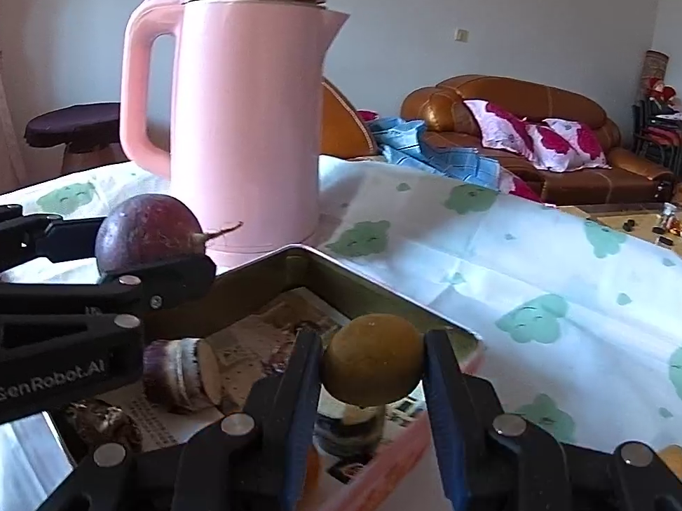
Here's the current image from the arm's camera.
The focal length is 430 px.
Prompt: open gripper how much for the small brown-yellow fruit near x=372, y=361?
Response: 26 mm

